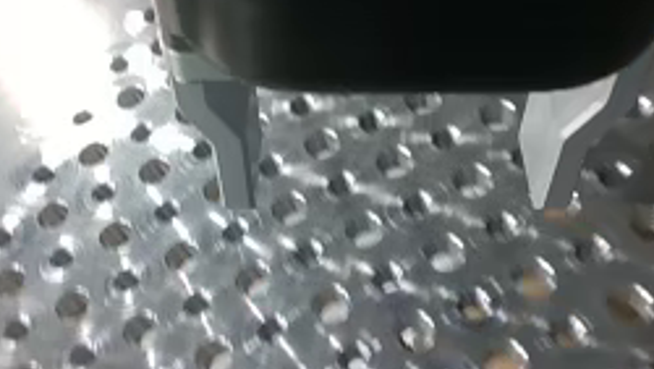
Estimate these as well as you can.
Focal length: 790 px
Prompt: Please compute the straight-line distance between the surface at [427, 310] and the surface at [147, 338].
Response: I get 6.5 centimetres.

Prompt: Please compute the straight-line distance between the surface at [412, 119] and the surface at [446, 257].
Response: I get 4.0 centimetres.

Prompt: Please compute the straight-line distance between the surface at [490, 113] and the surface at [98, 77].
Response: I get 11.3 centimetres.

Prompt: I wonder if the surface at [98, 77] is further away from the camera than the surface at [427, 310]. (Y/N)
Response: Y

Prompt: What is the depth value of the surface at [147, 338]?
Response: About 18.5 centimetres from the camera.

